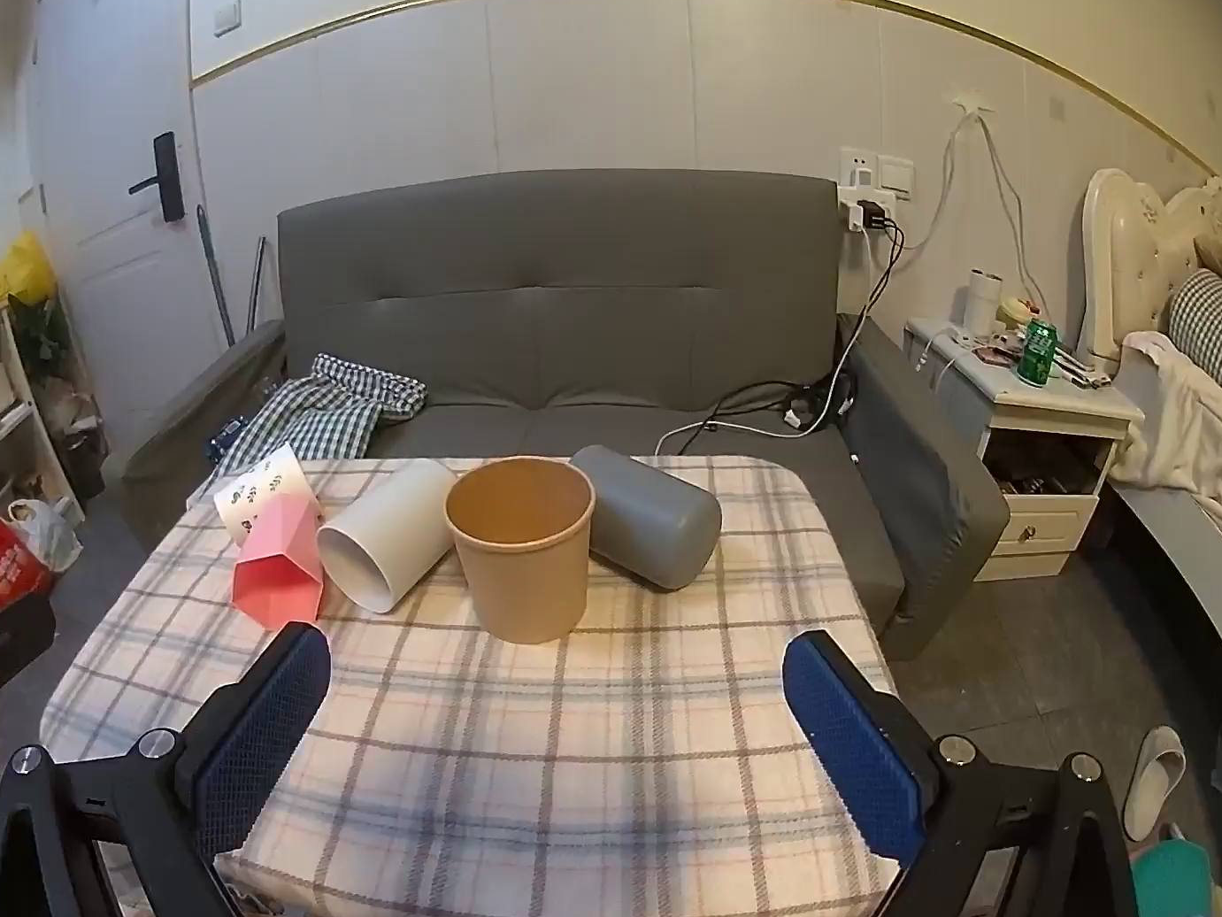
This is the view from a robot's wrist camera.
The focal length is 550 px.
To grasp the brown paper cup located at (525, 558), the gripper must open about 72 millimeters.
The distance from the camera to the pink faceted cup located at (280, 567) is 338 millimeters.
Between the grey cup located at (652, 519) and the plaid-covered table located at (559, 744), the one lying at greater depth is the grey cup.
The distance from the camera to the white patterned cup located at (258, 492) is 388 millimeters.
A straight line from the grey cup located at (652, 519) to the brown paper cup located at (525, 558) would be 95 millimeters long.
